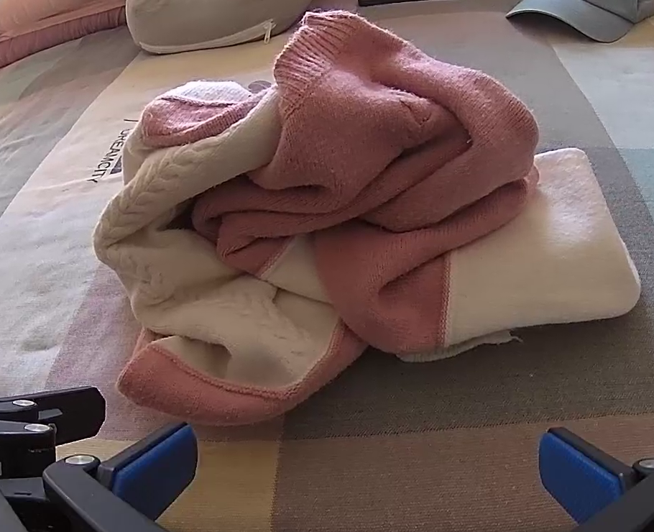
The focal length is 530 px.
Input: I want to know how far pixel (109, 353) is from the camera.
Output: About 331 mm
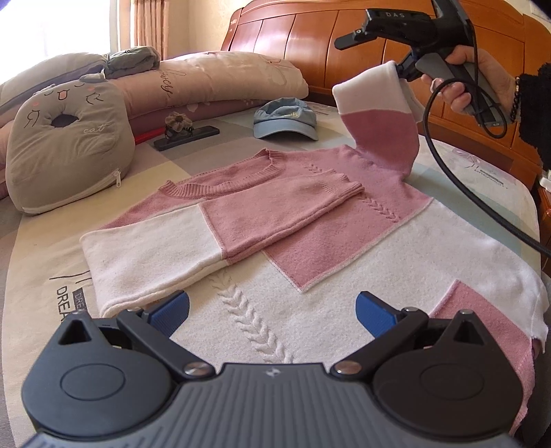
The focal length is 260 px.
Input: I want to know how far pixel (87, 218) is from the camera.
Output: About 324 mm
